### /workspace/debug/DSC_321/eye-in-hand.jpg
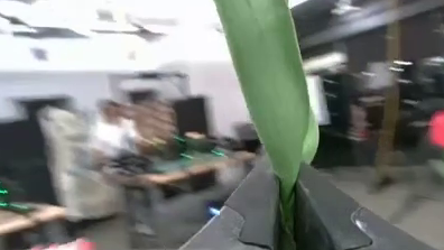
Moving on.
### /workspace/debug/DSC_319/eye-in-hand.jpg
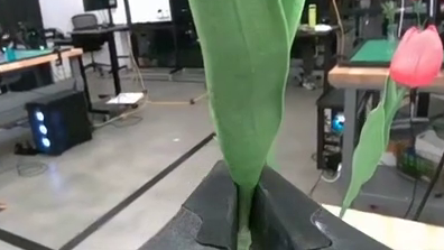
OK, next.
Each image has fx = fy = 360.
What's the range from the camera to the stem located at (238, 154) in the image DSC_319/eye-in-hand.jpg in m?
0.09 m

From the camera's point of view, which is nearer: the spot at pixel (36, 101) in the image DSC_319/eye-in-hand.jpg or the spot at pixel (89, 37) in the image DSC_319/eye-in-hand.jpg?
the spot at pixel (36, 101) in the image DSC_319/eye-in-hand.jpg

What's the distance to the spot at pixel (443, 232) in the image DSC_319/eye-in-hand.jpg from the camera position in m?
0.56 m

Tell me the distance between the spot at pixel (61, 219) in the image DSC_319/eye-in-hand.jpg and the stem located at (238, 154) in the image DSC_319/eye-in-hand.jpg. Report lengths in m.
2.43 m

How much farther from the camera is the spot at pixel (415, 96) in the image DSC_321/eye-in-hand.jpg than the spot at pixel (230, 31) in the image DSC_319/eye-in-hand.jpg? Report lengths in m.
4.34 m

